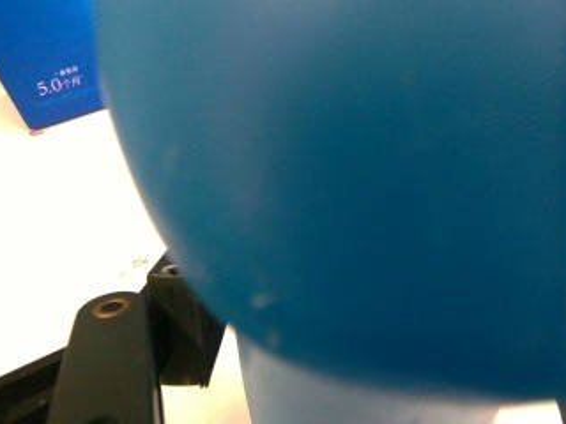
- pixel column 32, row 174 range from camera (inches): 11.0
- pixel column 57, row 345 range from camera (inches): 7.1
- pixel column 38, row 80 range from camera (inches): 12.1
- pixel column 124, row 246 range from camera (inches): 8.7
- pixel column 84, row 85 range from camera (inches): 12.9
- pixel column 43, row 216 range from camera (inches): 9.7
